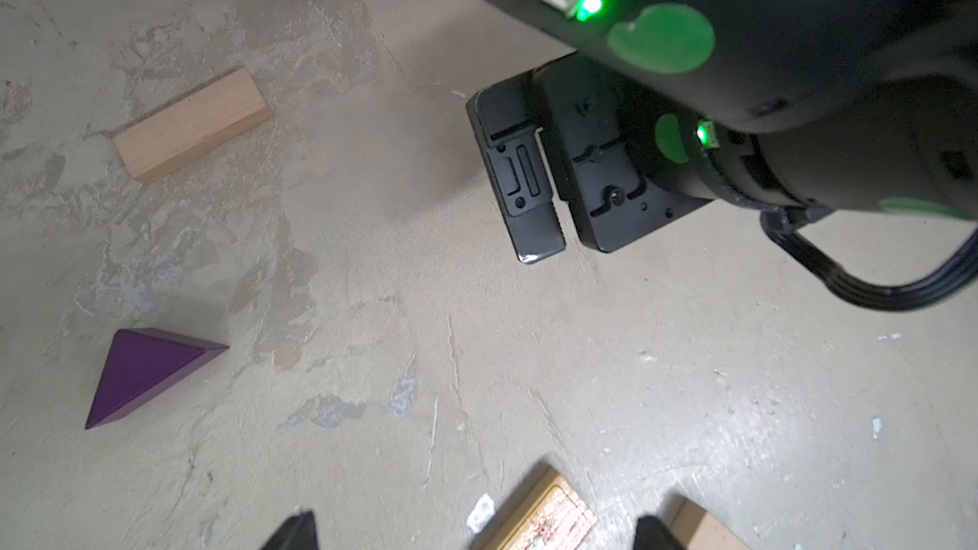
What direction, left or right, puts the gripper in line with the plain block at 225,108?
Answer: The plain block at 225,108? left.
Determine the vertical component, in the gripper camera image, of the plain block at 225,108's offset from the gripper's pointing line.
Answer: Offset is 0.6 inches up.
